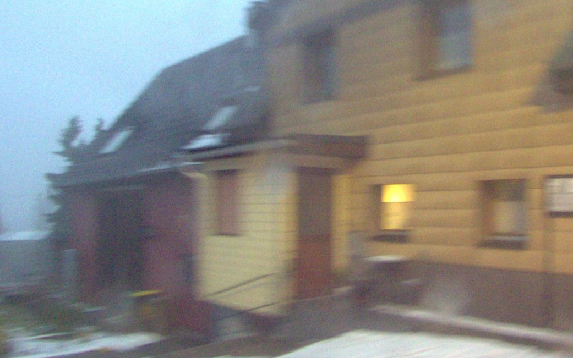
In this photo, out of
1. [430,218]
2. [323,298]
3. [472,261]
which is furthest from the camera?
[323,298]

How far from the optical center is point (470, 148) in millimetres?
7809

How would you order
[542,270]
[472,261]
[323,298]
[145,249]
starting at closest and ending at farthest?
[542,270] → [472,261] → [323,298] → [145,249]

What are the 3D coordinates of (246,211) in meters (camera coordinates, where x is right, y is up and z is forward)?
(-0.68, -0.54, 9.33)

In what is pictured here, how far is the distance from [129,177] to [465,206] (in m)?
9.74

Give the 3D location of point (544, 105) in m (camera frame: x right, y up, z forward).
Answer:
(3.30, 0.90, 7.03)

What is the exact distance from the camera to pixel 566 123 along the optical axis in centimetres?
682

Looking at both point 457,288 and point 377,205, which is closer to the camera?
point 457,288

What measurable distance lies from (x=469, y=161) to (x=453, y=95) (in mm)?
989

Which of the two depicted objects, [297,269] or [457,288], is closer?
[457,288]

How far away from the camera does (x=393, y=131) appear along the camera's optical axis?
8.86 m

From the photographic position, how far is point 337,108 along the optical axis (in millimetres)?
9897

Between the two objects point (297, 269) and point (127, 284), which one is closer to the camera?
point (297, 269)

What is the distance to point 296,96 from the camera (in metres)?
10.7

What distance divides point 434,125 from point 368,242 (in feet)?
7.05

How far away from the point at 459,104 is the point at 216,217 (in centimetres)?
468

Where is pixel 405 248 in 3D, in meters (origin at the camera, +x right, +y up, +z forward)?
(1.88, -1.06, 8.56)

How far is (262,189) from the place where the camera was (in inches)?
353

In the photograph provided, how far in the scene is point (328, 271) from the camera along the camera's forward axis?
9295mm

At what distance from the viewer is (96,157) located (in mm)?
18647

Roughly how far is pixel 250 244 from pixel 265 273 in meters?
0.58

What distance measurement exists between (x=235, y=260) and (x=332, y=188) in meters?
2.07

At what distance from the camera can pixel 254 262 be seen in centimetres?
910
